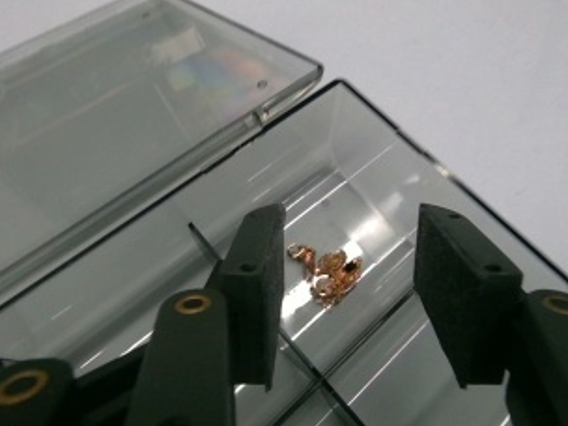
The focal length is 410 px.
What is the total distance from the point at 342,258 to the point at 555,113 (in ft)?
0.409

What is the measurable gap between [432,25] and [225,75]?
0.107 meters

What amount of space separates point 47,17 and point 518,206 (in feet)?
0.726

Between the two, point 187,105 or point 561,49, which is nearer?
point 187,105

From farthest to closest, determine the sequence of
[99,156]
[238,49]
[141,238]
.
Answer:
[238,49], [99,156], [141,238]

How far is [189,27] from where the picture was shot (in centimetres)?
19.1

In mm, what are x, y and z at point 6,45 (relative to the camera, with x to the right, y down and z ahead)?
(-120, -72, 182)

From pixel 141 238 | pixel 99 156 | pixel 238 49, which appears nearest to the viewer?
pixel 141 238

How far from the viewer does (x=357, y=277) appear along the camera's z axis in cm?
14.1

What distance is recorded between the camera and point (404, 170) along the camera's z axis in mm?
160

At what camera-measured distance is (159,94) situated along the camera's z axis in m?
0.174

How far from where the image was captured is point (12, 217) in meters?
0.147

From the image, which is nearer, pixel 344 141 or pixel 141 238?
pixel 141 238

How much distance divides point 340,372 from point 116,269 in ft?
0.249

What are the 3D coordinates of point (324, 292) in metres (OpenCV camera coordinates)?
(0.014, 0.027, 0.138)

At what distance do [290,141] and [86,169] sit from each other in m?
0.078

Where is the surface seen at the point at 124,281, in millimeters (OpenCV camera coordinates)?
(-51, 22, 132)

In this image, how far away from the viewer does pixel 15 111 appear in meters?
0.167

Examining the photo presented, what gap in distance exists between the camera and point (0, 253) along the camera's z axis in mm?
141

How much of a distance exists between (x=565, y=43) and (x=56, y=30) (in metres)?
0.243

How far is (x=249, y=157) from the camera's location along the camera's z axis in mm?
126

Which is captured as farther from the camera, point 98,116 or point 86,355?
point 98,116

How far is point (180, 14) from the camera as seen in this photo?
195 mm
